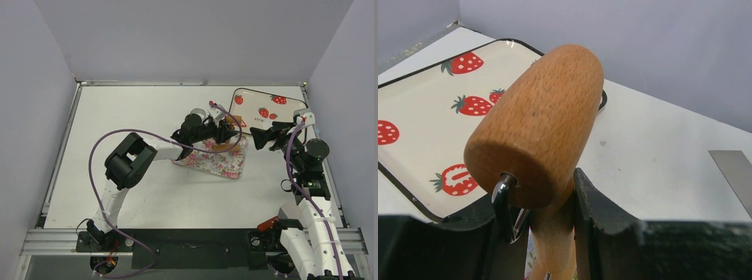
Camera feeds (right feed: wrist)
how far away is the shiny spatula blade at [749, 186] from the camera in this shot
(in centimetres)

40.2 centimetres.

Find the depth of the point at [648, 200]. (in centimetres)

34.9 centimetres.

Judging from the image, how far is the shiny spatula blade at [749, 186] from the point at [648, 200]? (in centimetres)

18.6 centimetres.

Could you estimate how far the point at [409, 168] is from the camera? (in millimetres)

306 millimetres.

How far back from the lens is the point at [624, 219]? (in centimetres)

7.3 centimetres.

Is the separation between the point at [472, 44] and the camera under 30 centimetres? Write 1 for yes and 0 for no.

0

